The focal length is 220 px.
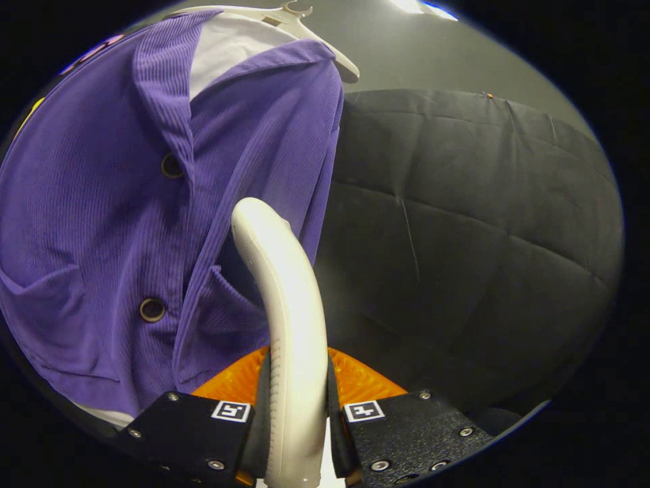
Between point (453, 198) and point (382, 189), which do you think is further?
point (382, 189)

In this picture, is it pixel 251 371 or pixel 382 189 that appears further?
pixel 382 189

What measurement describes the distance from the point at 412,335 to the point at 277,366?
50.6 cm

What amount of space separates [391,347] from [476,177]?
562 millimetres

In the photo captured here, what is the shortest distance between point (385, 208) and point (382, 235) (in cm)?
9.3

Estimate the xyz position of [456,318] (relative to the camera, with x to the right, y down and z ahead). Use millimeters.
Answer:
(321, 196, 434)

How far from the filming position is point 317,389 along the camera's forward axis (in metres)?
0.088

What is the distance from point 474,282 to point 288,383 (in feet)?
1.641

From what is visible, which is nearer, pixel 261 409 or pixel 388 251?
pixel 261 409

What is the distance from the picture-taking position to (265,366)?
0.100 metres

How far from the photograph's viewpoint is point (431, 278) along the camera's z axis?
0.500 metres

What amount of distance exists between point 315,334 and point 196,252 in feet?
0.329

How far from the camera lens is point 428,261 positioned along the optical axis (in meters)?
0.517

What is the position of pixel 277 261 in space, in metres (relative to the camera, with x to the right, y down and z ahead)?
(-0.026, 0.011, 0.122)

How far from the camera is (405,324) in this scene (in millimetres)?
508

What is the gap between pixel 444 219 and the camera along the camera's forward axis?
0.514 m

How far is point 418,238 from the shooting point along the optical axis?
0.548 meters

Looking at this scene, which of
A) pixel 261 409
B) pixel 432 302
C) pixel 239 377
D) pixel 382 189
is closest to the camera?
pixel 261 409

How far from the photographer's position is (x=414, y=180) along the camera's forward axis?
584mm

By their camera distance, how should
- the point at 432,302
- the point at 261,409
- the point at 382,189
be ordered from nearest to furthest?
the point at 261,409 < the point at 432,302 < the point at 382,189

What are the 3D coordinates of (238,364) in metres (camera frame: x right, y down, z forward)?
(-0.046, 0.078, 0.100)

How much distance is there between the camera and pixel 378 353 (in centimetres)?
53.4

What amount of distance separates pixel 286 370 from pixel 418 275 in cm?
50.3
